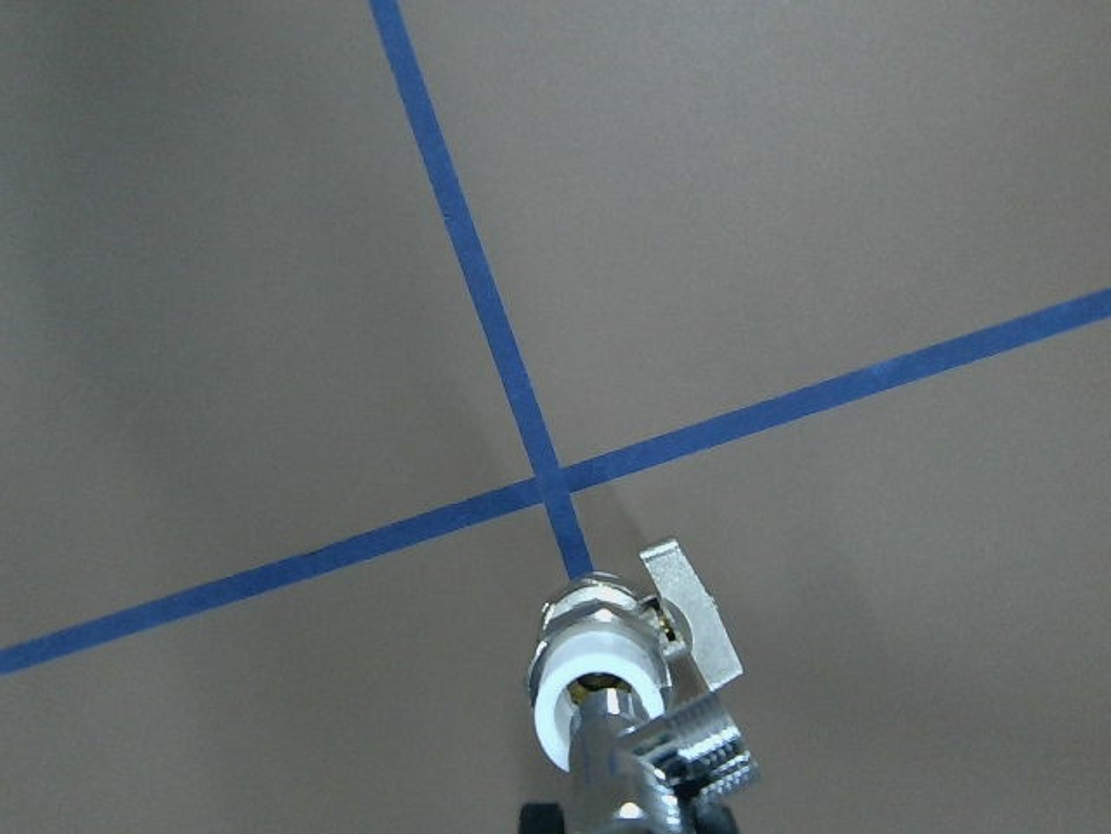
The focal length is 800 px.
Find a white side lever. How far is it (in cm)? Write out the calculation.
Position in the image: (691, 612)
Edge pixels: (660, 544), (730, 681)
Size in the image = sqrt((730 - 660)^2 + (681 - 544)^2) = 154 px
Real size ≈ 4.9 cm
Distance from the camera = focal length * real size / size in the image = 800 * 4.9 / 154 = 25.5 cm
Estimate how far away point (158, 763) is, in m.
0.314
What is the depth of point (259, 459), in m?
0.306
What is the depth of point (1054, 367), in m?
0.282
